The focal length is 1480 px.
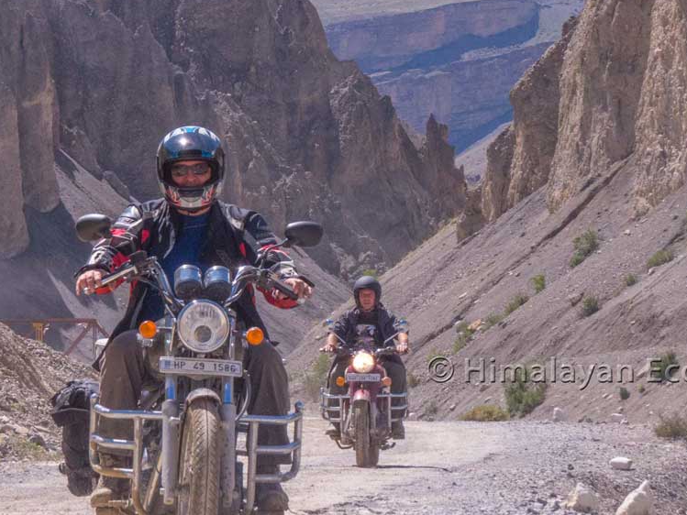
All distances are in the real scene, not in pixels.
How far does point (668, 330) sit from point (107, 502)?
3205 cm

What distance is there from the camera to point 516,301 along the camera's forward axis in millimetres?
53872

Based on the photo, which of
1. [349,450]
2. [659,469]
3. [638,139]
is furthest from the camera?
[638,139]

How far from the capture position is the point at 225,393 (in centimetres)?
737

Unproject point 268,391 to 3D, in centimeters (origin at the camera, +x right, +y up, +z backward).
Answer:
(-40, -71, -787)

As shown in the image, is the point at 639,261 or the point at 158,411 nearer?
the point at 158,411

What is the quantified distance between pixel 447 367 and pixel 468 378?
9.52ft

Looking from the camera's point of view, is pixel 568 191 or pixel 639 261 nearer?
pixel 639 261

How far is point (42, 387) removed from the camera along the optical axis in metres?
22.4

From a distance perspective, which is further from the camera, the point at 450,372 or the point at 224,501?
the point at 450,372

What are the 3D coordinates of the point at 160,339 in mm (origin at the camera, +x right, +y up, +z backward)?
(-946, -426, -7665)

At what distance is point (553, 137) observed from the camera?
72.4 meters

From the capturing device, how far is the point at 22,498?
11407 mm

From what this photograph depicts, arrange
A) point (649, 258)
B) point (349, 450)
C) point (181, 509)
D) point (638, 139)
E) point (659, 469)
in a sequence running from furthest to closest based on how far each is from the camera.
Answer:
point (638, 139) → point (649, 258) → point (349, 450) → point (659, 469) → point (181, 509)

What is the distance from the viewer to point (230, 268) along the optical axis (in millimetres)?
8207

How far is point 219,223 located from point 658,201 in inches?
1822

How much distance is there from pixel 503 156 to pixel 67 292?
2399 centimetres

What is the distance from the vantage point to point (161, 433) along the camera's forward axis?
742 centimetres

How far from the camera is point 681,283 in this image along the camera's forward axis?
1603 inches

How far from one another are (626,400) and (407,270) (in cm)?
4600

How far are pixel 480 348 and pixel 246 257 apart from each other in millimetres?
41815

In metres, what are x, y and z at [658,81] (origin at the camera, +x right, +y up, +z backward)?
(11.76, 6.60, -55.66)

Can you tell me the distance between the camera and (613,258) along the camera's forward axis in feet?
164
